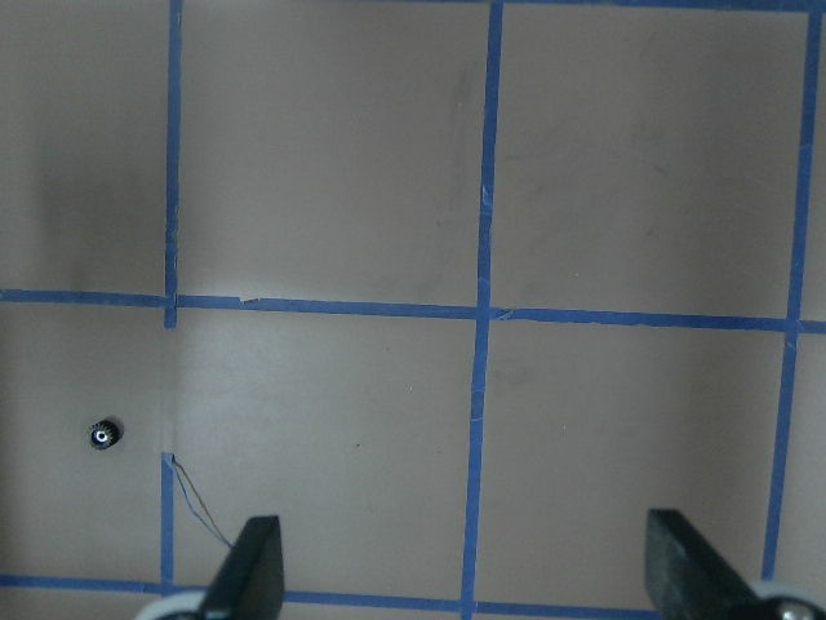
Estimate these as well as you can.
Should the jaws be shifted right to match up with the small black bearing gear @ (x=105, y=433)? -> No.
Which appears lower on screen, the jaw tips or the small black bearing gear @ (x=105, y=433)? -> The jaw tips.
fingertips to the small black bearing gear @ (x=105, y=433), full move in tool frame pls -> Left: 25.8 centimetres, down: 7.4 centimetres, forward: 30.7 centimetres.
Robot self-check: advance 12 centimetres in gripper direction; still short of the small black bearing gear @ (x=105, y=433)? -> Yes.
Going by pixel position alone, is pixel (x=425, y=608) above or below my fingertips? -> Below.
